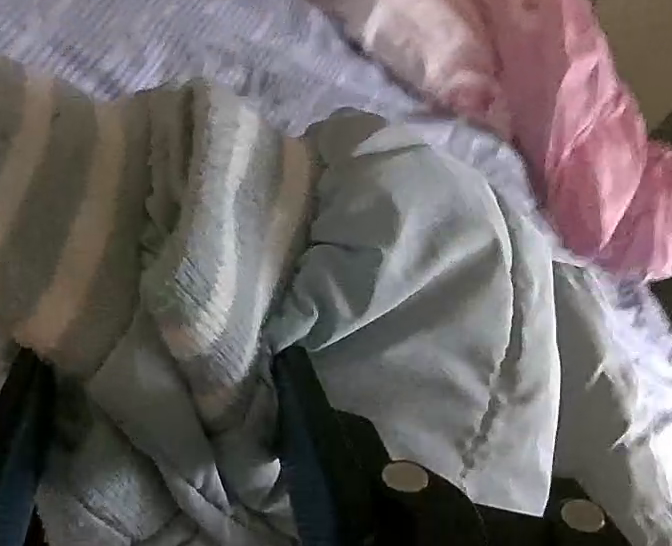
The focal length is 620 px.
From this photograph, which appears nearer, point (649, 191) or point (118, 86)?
point (118, 86)

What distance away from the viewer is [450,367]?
0.135m

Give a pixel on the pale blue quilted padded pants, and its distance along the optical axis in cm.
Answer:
(379, 328), 12.8 cm

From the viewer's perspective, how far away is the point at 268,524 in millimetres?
110

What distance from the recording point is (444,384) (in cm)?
13.5

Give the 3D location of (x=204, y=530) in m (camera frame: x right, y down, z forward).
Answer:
(-0.022, 0.049, 0.107)

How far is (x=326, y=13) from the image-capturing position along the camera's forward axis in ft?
2.161

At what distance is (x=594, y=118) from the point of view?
79.1 cm

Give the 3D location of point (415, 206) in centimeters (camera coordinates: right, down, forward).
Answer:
(1.7, -1.4, 13.0)

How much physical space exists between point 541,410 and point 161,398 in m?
0.094

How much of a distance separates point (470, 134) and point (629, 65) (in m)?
1.876

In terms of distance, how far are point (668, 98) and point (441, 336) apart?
2627 millimetres

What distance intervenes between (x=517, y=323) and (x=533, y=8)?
68.4cm

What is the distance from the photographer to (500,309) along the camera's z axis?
0.460ft

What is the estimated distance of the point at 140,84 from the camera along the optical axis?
0.383 meters

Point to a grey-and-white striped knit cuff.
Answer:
(29,208)

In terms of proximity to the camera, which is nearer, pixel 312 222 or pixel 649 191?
pixel 312 222

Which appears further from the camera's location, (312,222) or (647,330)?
(647,330)

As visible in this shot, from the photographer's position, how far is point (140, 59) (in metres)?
0.392
